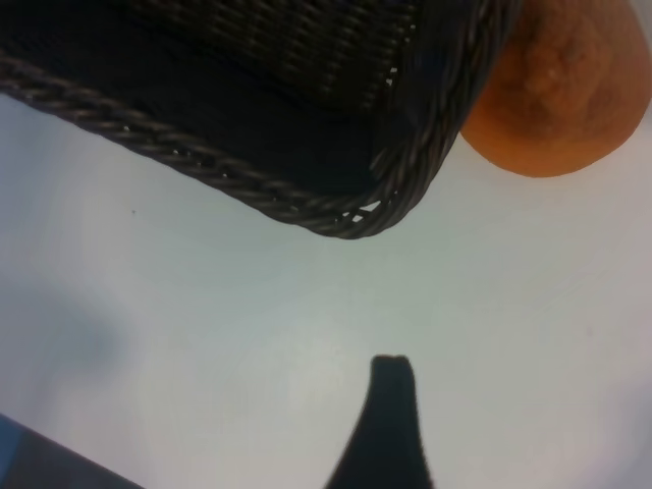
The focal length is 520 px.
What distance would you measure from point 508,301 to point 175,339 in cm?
18.1

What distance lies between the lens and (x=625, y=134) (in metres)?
0.225

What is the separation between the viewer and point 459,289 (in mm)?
273

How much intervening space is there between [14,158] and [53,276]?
0.230ft

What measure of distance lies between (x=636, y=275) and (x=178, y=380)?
0.246 m

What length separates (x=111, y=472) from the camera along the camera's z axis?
298mm

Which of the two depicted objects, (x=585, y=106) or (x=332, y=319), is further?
(x=332, y=319)

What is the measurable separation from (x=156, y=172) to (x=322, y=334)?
127 mm

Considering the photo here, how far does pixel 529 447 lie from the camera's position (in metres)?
0.272

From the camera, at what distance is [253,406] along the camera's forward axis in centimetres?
28.8

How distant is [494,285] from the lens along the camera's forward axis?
271mm

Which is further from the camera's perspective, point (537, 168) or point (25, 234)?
point (25, 234)

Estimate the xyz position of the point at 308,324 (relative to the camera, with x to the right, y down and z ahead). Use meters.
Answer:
(-0.011, 0.050, 0.283)

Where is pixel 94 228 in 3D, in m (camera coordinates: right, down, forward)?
(-0.131, -0.002, 0.295)

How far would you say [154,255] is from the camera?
29.1 cm

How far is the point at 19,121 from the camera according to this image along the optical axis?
0.296 meters

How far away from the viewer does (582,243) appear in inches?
10.45

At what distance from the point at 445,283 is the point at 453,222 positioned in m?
0.032

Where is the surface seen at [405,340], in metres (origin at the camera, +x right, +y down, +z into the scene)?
(0.041, 0.057, 0.278)

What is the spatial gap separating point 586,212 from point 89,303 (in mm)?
271
